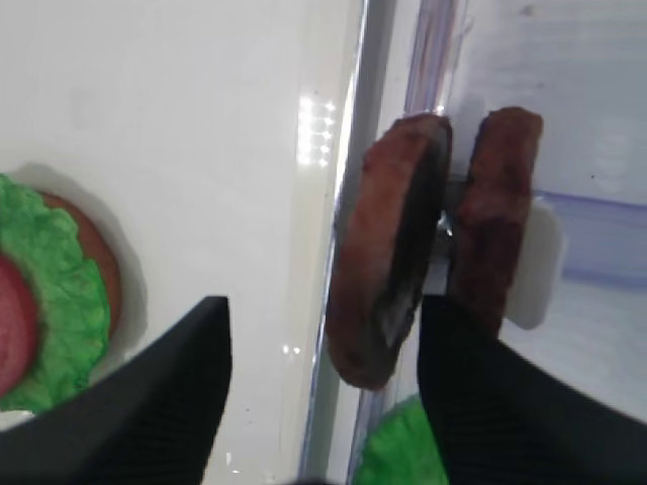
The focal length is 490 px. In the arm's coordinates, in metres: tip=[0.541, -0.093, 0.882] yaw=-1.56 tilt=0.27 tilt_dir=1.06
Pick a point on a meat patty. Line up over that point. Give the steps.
Meat patty: pixel (390, 254)
Spot straight below the gripper: (327, 323)
Gap right in the image: about 0.015 m
Gap up in the image: about 0.020 m
Image right, in the arm's axes = (cos(yaw), sin(yaw)) = (cos(-1.56), sin(-1.56)) = (0.011, -1.000)
Image up, in the arm's axes = (-sin(yaw), cos(yaw)) = (1.000, 0.011)
Move = gap right * image right + gap up * image up = 0.015 * (0.011, -1.000) + 0.020 * (1.000, 0.011) = (0.020, -0.015) m
New position = tip + move = (0.541, -0.093) + (0.020, -0.015) = (0.561, -0.108) m
Length of the move = sqrt(0.020^2 + (-0.015)^2) = 0.025 m
Lined up already (within 0.02 m)? 0.025 >= 0.02, so no
